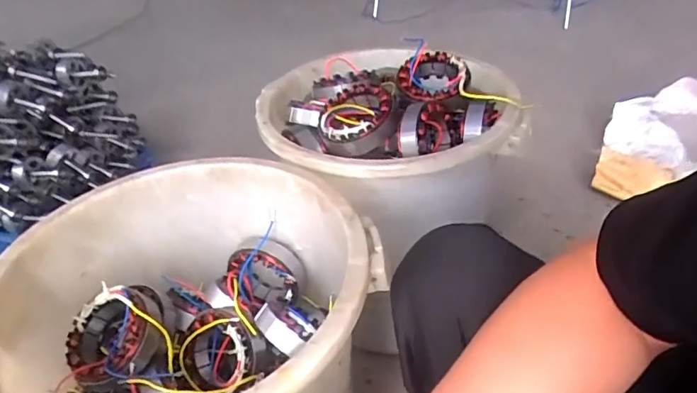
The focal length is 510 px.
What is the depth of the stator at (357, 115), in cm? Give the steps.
Edge pixels: (319, 123), (395, 123)
Physical span: about 11.3 cm
Span in pixels = 395 - 319 = 76 px
Depth = focal length * physical span / span in pixels = 510 * 11.3 / 76 = 75.8 cm
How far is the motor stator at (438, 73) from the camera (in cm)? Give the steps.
Edge pixels: (396, 75), (471, 75)
Physical span: about 11.7 cm
Span in pixels = 471 - 396 = 75 px
Depth = focal length * physical span / span in pixels = 510 * 11.7 / 75 = 79.6 cm
